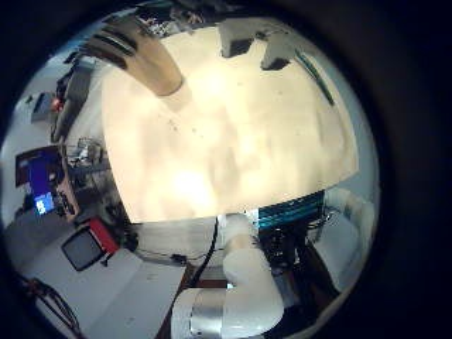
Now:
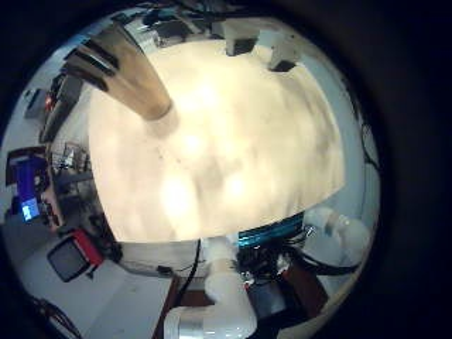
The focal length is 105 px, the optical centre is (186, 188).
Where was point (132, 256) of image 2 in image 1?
[147, 245]
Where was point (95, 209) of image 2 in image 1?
[111, 200]
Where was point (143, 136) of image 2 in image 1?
[156, 112]
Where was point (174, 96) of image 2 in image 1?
[185, 74]
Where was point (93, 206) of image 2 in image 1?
[110, 197]
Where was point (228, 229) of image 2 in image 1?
[248, 205]
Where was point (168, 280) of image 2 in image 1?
[182, 268]
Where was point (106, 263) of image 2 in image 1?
[121, 251]
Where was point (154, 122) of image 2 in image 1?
[167, 98]
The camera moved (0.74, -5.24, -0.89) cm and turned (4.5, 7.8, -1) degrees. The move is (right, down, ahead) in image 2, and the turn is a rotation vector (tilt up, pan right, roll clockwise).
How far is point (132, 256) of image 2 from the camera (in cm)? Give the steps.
In image 1: (147, 245)
Lens distortion: too large to triangulate
Depth ≈ 130.5 cm
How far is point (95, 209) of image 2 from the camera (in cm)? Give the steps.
In image 1: (111, 200)
Lens distortion: too large to triangulate
Depth ≈ 124.0 cm
